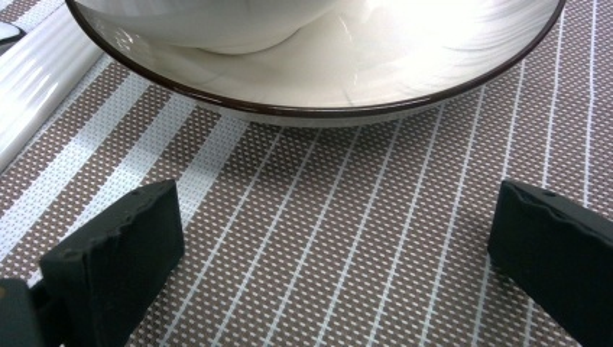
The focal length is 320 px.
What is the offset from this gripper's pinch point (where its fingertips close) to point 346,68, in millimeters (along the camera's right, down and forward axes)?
(6, -46, 6)

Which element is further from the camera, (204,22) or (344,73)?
(344,73)

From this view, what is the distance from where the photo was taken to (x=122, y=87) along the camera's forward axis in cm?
12.4

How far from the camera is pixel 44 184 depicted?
105mm

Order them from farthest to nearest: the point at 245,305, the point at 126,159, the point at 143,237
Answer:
the point at 126,159
the point at 245,305
the point at 143,237

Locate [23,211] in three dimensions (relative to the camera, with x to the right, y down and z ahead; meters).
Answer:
(-0.091, 0.013, 0.101)

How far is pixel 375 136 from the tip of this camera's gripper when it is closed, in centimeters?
2.5

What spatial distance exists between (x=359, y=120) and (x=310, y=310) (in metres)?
0.05

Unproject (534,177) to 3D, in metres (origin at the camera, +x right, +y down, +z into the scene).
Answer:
(0.077, 0.001, 0.105)

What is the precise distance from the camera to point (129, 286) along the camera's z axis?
62mm

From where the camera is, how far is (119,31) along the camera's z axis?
97mm

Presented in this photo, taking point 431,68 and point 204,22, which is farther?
point 431,68

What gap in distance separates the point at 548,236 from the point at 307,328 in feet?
0.20

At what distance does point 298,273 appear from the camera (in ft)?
0.30

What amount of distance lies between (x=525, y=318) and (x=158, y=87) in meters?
0.14

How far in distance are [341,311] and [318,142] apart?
55 millimetres

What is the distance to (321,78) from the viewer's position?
0.12 metres

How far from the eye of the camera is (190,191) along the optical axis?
4.08 inches

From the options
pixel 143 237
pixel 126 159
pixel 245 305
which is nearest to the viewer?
pixel 143 237

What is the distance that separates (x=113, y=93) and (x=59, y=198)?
4.5 cm

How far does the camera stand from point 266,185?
104mm

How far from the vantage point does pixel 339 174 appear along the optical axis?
10.6 centimetres

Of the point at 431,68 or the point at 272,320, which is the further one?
the point at 431,68

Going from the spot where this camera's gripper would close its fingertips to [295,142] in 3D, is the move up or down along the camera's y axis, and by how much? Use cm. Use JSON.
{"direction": "up", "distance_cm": 1.7}

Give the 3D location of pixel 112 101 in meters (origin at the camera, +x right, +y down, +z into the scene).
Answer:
(-0.075, -0.027, 0.121)

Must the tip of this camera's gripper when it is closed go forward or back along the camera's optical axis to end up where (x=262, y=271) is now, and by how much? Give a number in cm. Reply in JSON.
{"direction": "back", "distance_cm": 2.0}

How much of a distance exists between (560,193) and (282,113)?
0.10 m
